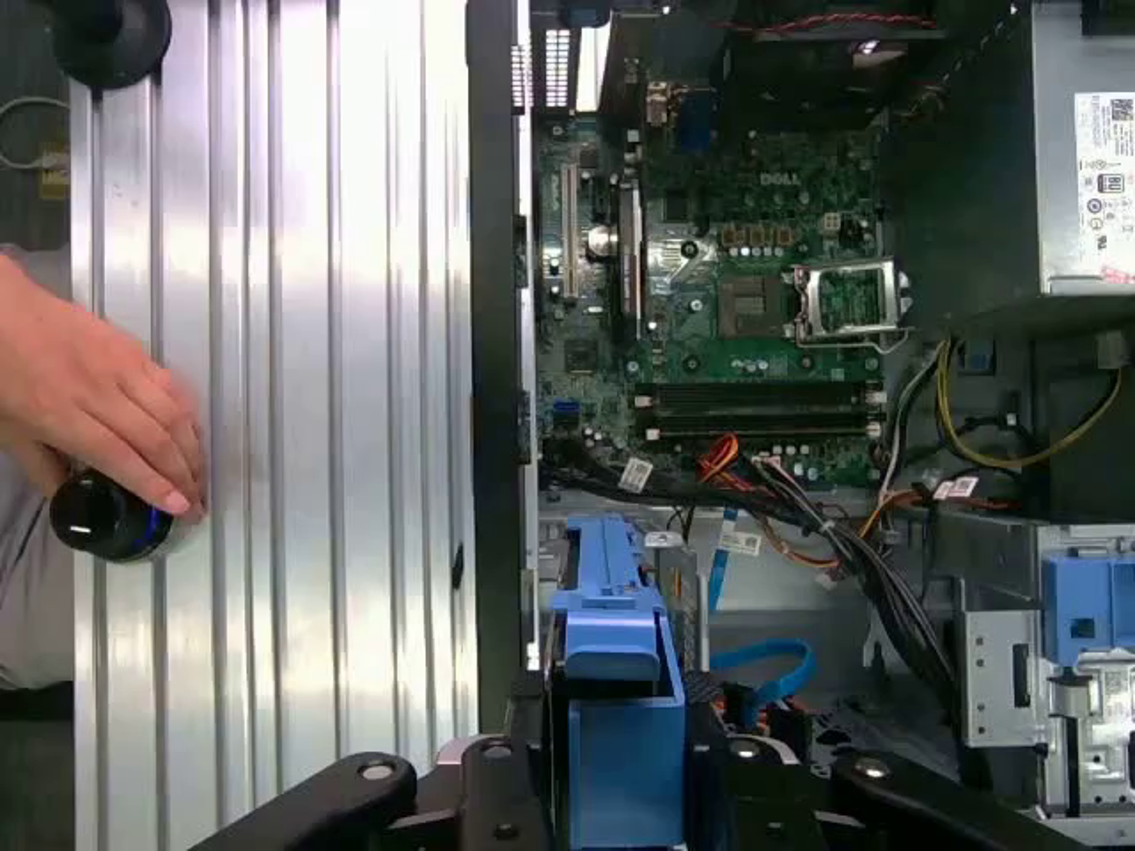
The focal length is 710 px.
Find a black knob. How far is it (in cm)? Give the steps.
Pixel: (107, 518)
Endpoints: (88, 554), (126, 490)
Apparent span = √((126 − 88)² + (554 − 490)²) = 74 px
True span ≈ 4.5 cm
Distance = focal length × true span ÷ apparent span = 710 × 4.5 ÷ 74 = 43.2 cm
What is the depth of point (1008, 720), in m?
0.31
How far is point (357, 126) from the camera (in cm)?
47.3
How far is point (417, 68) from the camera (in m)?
0.48
